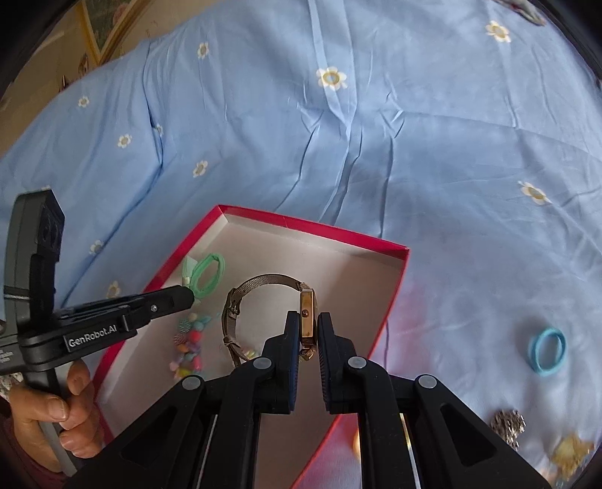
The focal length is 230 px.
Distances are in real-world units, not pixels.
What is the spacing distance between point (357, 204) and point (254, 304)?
0.155 m

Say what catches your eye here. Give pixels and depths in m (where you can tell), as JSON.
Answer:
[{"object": "wristwatch", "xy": [306, 312], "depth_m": 0.118}, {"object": "colourful bead bracelet", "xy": [188, 348]}, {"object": "blue hair tie", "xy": [548, 352]}, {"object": "silver trinket", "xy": [508, 423]}, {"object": "green hair tie", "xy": [207, 273]}, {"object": "red-rimmed box", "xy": [309, 226], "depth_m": 0.198}]

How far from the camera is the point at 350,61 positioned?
257 millimetres

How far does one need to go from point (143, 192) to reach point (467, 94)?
0.749 metres

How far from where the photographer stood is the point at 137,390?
154mm

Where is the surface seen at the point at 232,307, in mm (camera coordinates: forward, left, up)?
(141, 46, -31)

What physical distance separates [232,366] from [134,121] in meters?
0.741

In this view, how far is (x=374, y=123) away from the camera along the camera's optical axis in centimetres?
28.5

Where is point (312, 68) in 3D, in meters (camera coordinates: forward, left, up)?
(0.272, -0.011, 0.298)

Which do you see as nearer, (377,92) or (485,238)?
(485,238)

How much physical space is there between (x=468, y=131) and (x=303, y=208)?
10.29 inches

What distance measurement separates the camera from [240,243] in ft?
0.770

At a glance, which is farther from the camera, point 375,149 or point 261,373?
point 375,149

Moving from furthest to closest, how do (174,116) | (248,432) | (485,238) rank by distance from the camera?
(174,116) → (485,238) → (248,432)

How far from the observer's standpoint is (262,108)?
0.345 meters

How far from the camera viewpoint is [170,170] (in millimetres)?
509

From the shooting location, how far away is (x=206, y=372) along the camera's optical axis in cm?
15.8

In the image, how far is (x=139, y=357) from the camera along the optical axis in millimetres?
178
